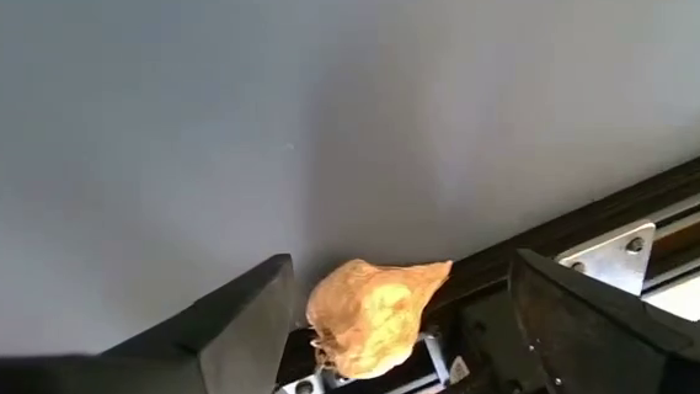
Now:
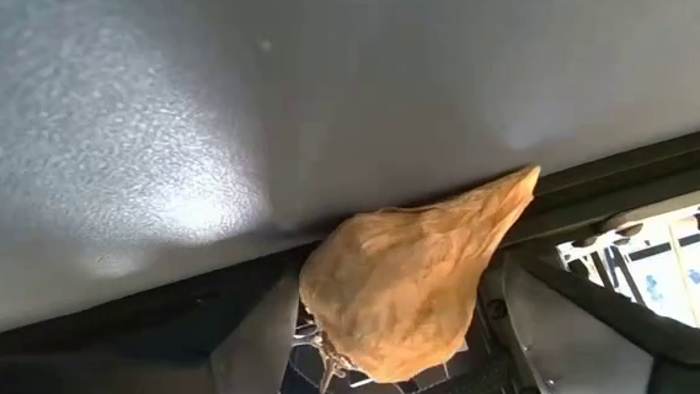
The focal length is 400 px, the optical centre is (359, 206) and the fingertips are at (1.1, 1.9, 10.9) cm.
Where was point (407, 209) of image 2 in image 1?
[381, 266]
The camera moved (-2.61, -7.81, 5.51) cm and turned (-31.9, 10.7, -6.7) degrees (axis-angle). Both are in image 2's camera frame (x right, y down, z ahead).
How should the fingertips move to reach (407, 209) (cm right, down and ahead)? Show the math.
Match in image 1: (381, 266)
Lens distortion: small
With the camera's turn undone = (381, 266) rotated by (31.9, -10.7, 6.7) degrees = (309, 30)
Disparity in y = 30 - 209 = -179 px
Pixels from centre = 30 - 206 = -176 px
Depth = (focal length * move down - pixels from centre * move ahead) / disparity = (400 * (-7.81) - (-176) * 5.51) / (-179) = (-3124 - (-969.76)) / (-179) = -2154.24 / (-179) = 12.0 cm
Right of the camera = (x - centre x) * depth / focal length = (407 - 359) * 12.0 / 400 = 1.4 cm
Down from the camera = (y - centre y) * depth / focal length = (209 - 206) * 12.0 / 400 = 0.1 cm
From the fingertips = (right, down, depth) - fingertips = (1.4, 0.1, 12.0) - (1.1, 1.9, 10.9) = (0.3, -1.8, 1.1) cm
Would the fingertips close on that exact spot? no
